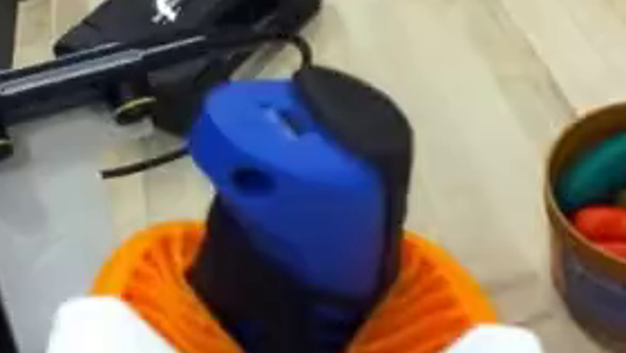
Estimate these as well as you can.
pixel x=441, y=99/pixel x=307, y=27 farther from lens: pixel x=307, y=27
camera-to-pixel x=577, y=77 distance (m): 0.726
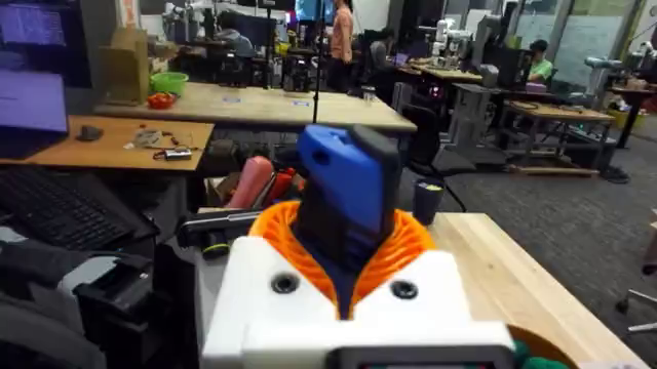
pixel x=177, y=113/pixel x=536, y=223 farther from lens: pixel x=536, y=223
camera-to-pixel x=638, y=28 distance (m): 5.058
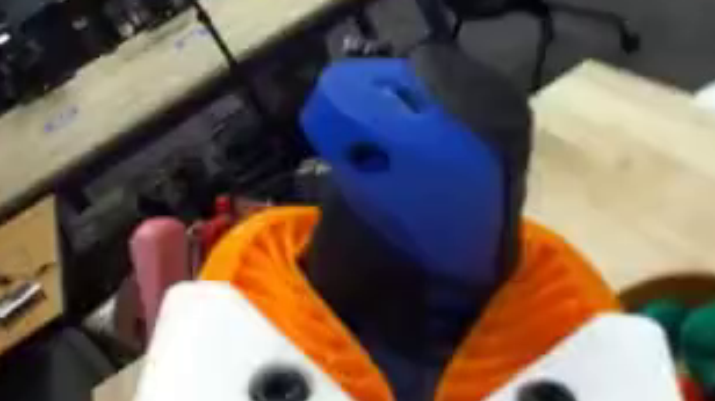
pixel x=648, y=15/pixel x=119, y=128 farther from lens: pixel x=648, y=15
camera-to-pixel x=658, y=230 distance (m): 0.821
